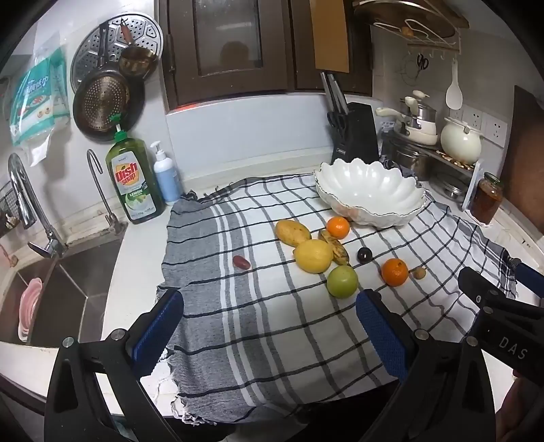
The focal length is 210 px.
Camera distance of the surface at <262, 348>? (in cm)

24.7 cm

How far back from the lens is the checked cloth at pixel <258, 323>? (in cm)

27.8 cm

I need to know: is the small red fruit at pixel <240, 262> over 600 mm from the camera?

no

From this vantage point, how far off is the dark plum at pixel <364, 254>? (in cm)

34.0 cm

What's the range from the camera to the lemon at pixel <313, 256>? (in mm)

314 mm

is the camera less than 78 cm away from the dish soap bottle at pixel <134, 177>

yes

